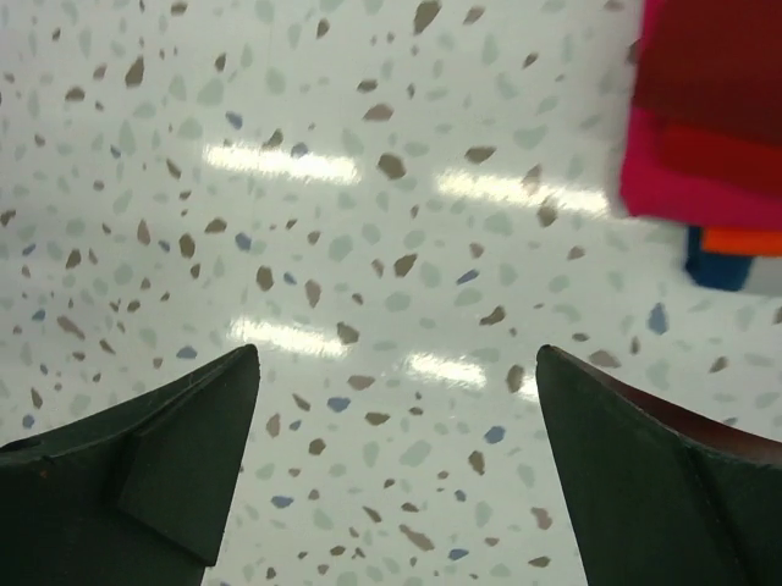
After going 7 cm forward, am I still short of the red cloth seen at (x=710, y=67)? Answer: Yes
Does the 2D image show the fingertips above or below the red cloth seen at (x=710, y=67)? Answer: Below
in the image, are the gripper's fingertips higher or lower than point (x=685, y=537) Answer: Higher
